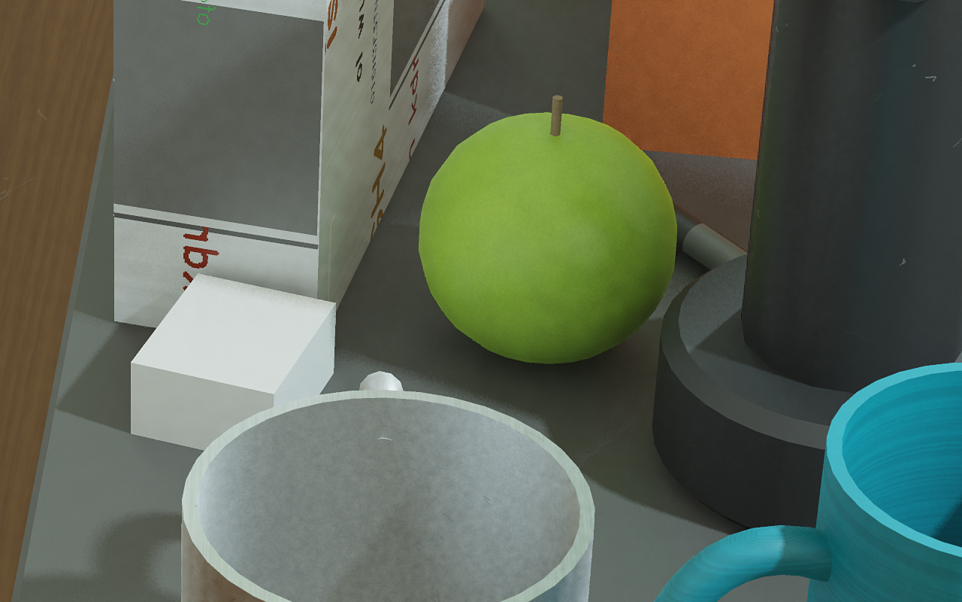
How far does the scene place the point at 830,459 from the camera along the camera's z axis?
714mm

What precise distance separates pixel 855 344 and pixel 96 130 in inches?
60.99

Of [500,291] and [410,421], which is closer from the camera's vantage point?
[410,421]

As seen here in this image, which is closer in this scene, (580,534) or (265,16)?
(580,534)

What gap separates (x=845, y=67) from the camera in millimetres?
816

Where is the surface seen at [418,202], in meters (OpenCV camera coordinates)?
(-0.017, -0.027, 0.993)

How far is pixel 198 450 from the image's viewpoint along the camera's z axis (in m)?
0.89

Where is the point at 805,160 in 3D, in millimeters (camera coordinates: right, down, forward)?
(74, -32, 834)

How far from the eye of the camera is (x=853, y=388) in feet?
2.82

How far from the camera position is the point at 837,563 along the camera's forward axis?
71.3 cm

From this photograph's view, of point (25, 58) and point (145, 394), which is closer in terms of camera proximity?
point (145, 394)

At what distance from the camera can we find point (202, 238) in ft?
3.00

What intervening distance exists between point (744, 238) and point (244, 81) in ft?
0.54

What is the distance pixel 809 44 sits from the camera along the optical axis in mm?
820

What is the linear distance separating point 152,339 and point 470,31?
219 mm

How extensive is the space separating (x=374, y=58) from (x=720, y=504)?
0.16m

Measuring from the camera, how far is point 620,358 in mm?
932

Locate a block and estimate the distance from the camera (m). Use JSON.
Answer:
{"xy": [228, 360], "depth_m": 0.884}
